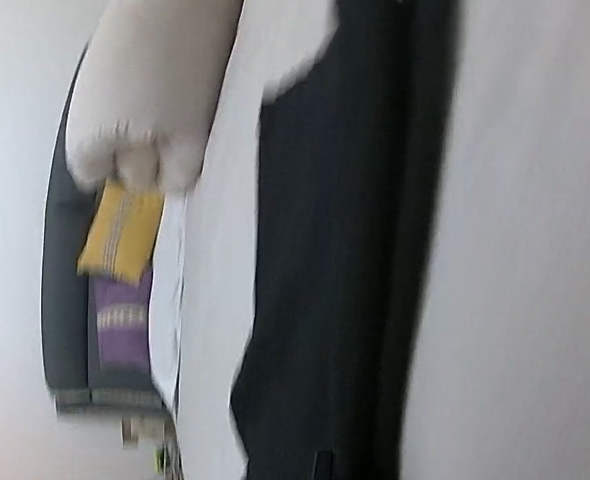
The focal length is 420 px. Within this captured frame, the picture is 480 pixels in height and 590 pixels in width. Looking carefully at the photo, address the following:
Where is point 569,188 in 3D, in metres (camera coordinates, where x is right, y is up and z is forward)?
(0.059, 0.015, 0.079)

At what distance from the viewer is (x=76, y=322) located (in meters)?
1.818

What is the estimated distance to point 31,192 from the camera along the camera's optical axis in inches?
73.71

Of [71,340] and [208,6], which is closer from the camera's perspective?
[208,6]

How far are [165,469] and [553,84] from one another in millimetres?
2415

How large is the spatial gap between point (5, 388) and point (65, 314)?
59.9cm

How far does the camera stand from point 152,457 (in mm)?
2017

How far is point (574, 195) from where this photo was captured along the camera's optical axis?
0.077m

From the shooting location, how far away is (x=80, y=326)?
5.971 feet

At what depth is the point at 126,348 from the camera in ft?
5.429

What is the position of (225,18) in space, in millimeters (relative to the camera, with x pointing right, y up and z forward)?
(-136, 426, 717)

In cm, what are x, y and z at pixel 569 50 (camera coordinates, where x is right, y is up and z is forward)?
(6.3, 5.2, 8.1)

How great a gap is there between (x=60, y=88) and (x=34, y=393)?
1594 millimetres

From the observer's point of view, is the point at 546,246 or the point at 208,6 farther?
the point at 208,6

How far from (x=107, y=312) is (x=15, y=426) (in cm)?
97.2

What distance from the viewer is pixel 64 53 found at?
6.303 ft

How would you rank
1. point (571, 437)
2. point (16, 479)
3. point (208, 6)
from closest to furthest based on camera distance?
point (571, 437), point (208, 6), point (16, 479)

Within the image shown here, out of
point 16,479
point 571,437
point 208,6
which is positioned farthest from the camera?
point 16,479

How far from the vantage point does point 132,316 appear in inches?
64.93

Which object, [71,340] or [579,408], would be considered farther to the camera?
[71,340]

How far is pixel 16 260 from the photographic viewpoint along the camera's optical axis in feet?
6.039

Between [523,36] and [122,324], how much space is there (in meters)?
1.789

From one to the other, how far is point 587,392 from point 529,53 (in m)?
0.086
